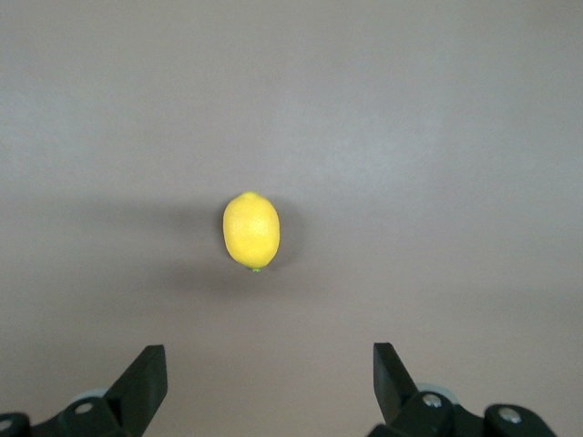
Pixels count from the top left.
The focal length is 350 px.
(1) How far away does the lemon sit from the point where this was shot? Answer in meters. Number only.
Solution: 0.360
(2) For the lemon, what's the left/right correction for the gripper? Answer in meters. Number only. Use signs: + is right.
Solution: -0.032
(3) I'm the arm. In my wrist camera, how far is the lemon above or below where I'm pointing? Answer in meters. Number only. Use signs: + is down.
Solution: -0.039
